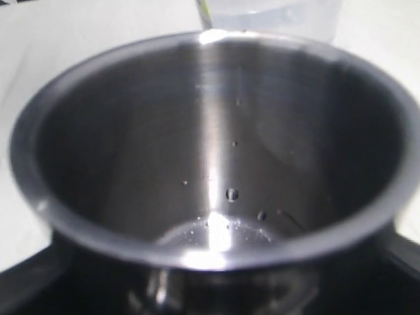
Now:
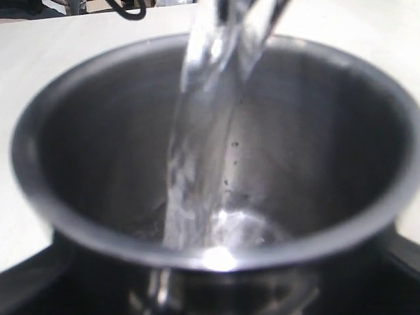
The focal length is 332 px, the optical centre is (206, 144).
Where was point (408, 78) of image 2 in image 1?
[355, 43]
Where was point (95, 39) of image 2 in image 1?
[39, 27]
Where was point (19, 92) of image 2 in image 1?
out of view
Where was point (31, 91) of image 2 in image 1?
out of view
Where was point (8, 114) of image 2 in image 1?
out of view
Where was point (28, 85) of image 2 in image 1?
out of view
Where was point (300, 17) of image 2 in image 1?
out of view
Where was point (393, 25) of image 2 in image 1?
out of view
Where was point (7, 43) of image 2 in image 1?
out of view
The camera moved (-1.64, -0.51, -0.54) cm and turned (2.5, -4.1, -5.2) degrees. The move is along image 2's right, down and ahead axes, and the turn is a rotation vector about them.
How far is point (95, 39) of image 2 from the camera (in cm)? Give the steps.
Match in image 1: (39, 27)
Lens distortion: small
Corrected for the turn = (39, 27) rotated by (-2.5, 4.1, 5.2) degrees = (80, 34)
Disparity in x = 80 - 95 = -15 px
Pixels from centre = 80 - 206 = -126 px
Depth = (focal length * move right - pixels from centre * move ahead) / disparity = (332 * (-1.64) - (-126) * (-0.54)) / (-15) = (-544.48 - 68.04) / (-15) = -612.52 / (-15) = 40.8 cm
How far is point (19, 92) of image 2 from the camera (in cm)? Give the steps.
Match in image 1: out of view, so can't triangulate
Depth: about 31.3 cm
